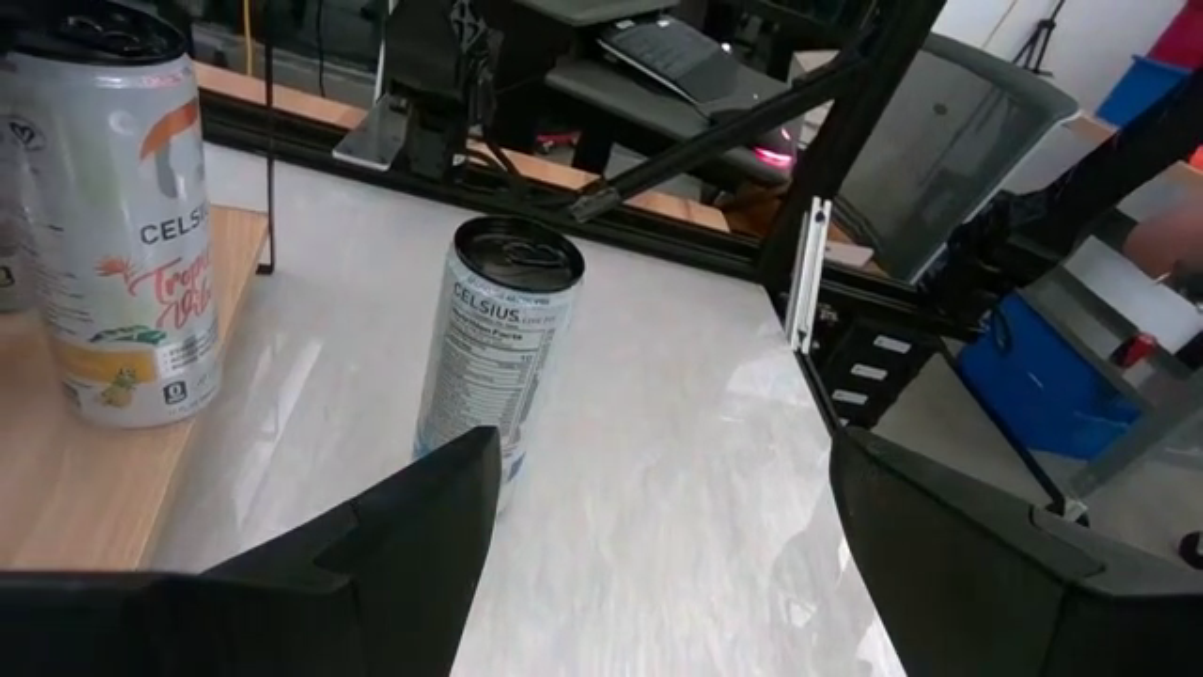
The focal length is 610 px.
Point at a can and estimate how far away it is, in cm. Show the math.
Position in the image: (515, 264)
Endpoints: (432, 335), (550, 374)
Size in the image = √((550 − 432)² + (374 − 335)²) = 124 px
Physical size ≈ 5.1 cm
Distance = focal length × physical size / size in the image = 610 × 5.1 / 124 = 25.1 cm
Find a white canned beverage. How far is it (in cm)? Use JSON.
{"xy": [102, 123], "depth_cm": 17.5}
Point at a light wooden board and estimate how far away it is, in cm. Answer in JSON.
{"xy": [85, 472], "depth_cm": 23.1}
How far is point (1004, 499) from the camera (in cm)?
7.5
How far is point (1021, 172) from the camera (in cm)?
97.3
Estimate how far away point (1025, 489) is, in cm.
189.7
